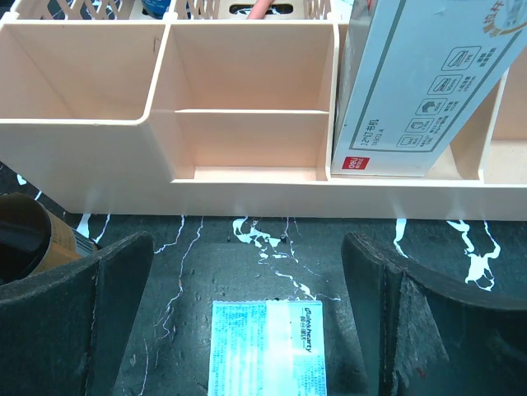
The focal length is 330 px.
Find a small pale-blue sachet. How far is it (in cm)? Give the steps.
Location: (268, 346)
Edge pixels: (211, 347), (324, 347)
Size in the image = 324 − 211 = 113 px
Real size ≈ 5.9 cm
Depth = focal length × real size / size in the image = 330 × 5.9 / 113 = 17.2 cm
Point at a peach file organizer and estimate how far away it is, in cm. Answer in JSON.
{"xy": [247, 190], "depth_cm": 17.4}
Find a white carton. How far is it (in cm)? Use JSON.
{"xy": [420, 82], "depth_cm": 12.1}
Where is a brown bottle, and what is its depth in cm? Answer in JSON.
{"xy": [29, 239], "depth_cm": 12.9}
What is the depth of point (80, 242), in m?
0.166
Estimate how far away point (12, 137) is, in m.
0.136
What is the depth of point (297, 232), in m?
0.199
